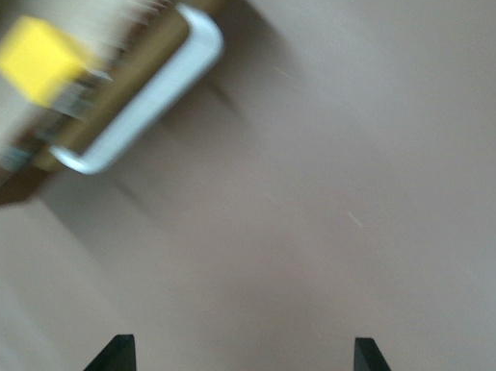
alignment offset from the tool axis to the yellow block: 6.6in to the left and 6.4in up
